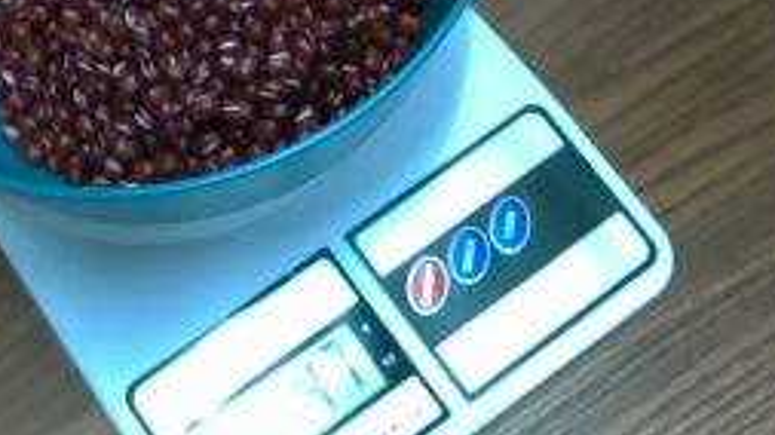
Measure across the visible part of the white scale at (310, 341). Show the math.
Physical size ≈ 15.1 cm
Opposite edges: (98, 399), (552, 96)
Size in pixels = √((552 - 98)² + (399 - 96)²) = 546 px
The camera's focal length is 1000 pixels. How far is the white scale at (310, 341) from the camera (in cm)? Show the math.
Depth = focal length × physical size / size in pixels = 1000 × 15.1 / 546 = 27.7 cm
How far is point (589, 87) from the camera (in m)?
0.306
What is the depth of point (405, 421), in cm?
26.1
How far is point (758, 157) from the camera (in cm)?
29.4
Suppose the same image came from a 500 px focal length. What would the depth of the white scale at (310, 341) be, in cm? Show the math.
Depth = focal length × physical size / size in pixels = 500 × 15.1 / 546 = 13.8 cm
